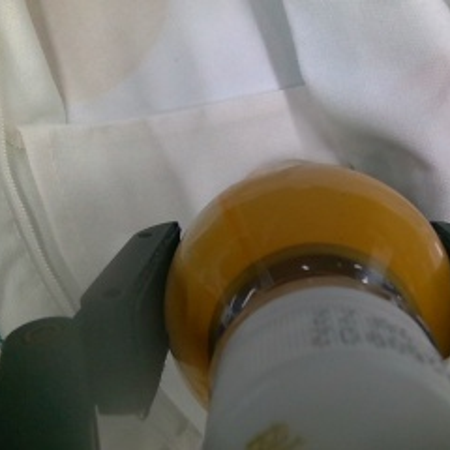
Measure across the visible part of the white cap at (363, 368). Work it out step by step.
Actual span ≈ 3.2 cm
Edge pixels: (218, 368), (443, 368)
Apparent span = 443 - 218 = 225 px
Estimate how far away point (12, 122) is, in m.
0.159
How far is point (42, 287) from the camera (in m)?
0.153
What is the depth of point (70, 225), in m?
0.171
